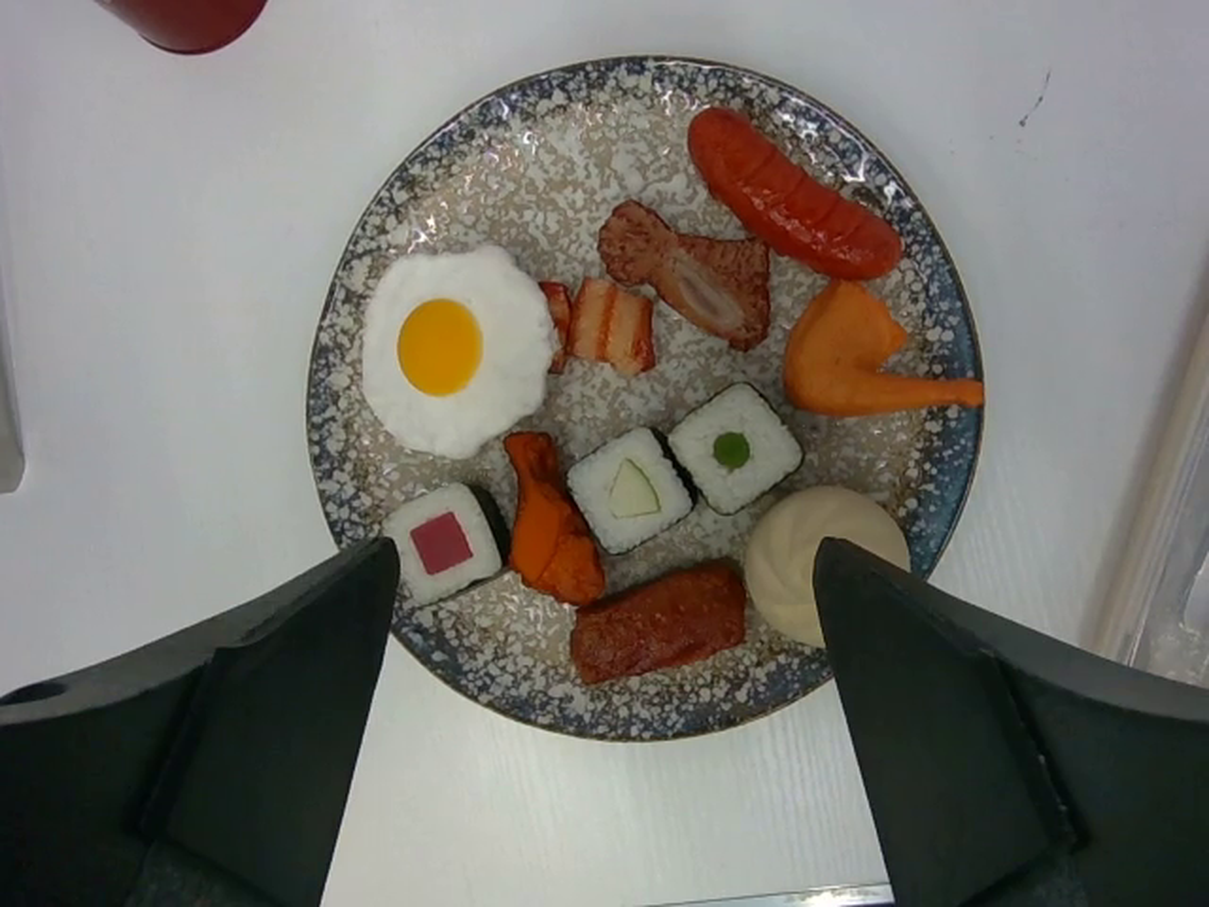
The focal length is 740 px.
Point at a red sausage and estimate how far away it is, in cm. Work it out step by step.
Position in the image: (800, 216)
Edge pixels: (690, 132), (883, 275)
Span in the image = √((883 - 690)² + (275 - 132)²) = 240 px
True span ≈ 9.1 cm
Distance = focal length · true span / span in the image = 740 · 9.1 / 240 = 28.1 cm
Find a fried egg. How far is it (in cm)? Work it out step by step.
Position in the image: (459, 341)
Edge pixels: (459, 254), (459, 458)
Span in the image = 458 - 254 = 204 px
True span ≈ 8.3 cm
Distance = focal length · true span / span in the image = 740 · 8.3 / 204 = 30.1 cm
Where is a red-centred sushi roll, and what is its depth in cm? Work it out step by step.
Position in the image: (446, 533)
Edge pixels: (427, 493), (468, 586)
Span in the image = √((468 - 427)² + (586 - 493)²) = 102 px
True span ≈ 4.1 cm
Distance = focal length · true span / span in the image = 740 · 4.1 / 102 = 29.7 cm
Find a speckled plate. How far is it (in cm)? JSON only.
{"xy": [526, 171], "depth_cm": 31.3}
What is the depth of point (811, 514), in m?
0.264
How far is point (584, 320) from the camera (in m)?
0.300
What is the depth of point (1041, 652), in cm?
8.7
